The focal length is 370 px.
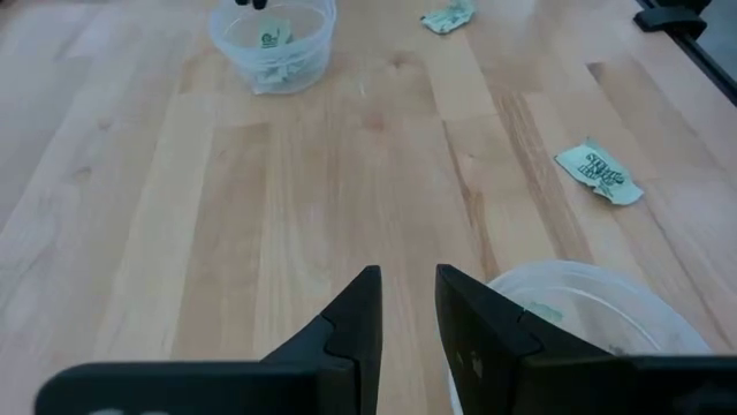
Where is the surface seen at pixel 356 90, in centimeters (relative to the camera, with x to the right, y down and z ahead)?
(-1.3, -10.5, 32.4)

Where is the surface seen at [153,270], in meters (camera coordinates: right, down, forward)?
(-0.140, 0.038, 0.238)

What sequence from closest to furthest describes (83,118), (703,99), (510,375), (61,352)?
(510,375)
(61,352)
(703,99)
(83,118)

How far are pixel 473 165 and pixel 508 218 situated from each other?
0.049 m

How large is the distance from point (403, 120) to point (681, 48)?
10.37 inches

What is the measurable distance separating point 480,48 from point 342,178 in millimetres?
192

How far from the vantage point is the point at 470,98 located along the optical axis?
310 millimetres

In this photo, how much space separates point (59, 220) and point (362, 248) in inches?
8.65

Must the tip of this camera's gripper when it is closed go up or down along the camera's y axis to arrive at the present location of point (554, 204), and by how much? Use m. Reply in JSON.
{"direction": "up", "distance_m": 0.024}

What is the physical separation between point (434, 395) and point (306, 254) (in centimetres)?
11.1

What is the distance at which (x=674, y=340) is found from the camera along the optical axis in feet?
0.489

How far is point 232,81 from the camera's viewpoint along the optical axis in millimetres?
340

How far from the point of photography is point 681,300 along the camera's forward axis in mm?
208

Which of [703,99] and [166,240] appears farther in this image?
[703,99]

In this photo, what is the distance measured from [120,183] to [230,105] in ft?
0.351

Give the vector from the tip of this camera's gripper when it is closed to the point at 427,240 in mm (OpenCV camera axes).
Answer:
(26, -1, 130)

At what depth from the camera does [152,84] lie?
0.344 meters

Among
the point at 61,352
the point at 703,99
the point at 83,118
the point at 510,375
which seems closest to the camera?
the point at 510,375

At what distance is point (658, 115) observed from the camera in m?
0.287

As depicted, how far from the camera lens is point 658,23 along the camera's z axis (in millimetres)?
343

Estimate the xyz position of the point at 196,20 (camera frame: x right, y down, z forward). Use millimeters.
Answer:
(-191, -208, 402)

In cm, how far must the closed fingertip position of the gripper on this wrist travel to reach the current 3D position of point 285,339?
12.8

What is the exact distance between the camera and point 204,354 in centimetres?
20.7

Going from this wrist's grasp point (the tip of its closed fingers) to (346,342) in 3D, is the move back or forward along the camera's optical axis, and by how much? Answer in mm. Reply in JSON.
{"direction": "back", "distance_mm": 47}

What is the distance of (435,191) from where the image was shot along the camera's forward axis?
260 millimetres

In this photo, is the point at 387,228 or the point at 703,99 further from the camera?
the point at 703,99

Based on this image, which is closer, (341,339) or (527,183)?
(341,339)
